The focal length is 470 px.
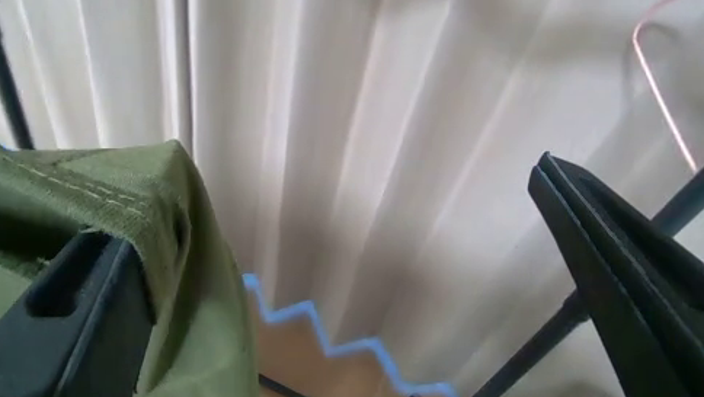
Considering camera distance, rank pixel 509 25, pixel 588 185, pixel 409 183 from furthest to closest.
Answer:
pixel 409 183, pixel 509 25, pixel 588 185

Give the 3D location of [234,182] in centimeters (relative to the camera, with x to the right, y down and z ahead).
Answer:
(-20.8, -2.8, 84.1)

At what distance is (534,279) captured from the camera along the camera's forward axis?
30.21 inches

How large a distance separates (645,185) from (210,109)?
594 mm

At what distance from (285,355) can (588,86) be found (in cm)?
84.2

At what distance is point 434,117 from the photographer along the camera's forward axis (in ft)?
2.02

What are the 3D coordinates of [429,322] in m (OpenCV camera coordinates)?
(0.151, 0.241, 0.942)

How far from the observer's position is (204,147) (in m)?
0.77

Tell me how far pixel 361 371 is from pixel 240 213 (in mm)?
480

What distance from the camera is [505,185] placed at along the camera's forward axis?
2.154 feet

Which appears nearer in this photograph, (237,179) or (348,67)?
(348,67)

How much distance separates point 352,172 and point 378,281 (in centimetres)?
26.7

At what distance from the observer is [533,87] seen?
0.55 metres

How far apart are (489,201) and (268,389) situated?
0.67m

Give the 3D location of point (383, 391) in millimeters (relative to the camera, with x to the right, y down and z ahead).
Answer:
(70, 438, 1089)

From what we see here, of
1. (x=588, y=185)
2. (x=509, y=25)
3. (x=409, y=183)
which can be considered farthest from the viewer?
(x=409, y=183)

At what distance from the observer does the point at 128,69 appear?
2.310 feet

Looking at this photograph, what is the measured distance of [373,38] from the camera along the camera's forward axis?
1.868 feet

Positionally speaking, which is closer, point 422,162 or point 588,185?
point 588,185

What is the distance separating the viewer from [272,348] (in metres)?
1.09

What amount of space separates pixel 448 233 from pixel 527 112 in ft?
0.81

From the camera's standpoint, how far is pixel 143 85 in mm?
724

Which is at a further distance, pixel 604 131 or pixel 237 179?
pixel 237 179
